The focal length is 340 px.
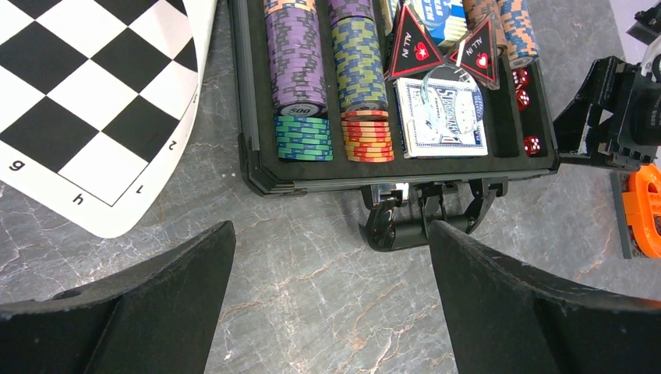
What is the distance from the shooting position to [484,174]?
30.7cm

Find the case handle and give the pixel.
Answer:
(425, 222)

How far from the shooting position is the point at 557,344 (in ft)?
0.210

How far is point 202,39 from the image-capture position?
0.225 m

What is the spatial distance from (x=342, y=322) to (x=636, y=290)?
1.559 ft

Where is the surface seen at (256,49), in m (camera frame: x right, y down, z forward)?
(-0.055, -0.096, 0.233)

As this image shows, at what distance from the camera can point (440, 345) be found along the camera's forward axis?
319 millimetres

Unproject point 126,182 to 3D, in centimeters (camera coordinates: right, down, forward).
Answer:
(-14.2, -0.4, 22.7)

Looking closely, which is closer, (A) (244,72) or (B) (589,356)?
(B) (589,356)

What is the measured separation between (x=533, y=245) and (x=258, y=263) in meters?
0.328

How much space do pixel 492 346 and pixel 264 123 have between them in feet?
0.604

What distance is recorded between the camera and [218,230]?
0.130 m

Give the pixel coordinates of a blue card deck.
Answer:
(440, 117)

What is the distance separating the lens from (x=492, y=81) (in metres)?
0.320

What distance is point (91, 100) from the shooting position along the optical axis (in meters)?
0.227

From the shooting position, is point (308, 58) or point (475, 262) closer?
point (475, 262)

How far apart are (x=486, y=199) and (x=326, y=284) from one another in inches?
6.76

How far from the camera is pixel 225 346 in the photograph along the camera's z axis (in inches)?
9.41

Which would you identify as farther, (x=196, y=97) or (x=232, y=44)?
(x=232, y=44)
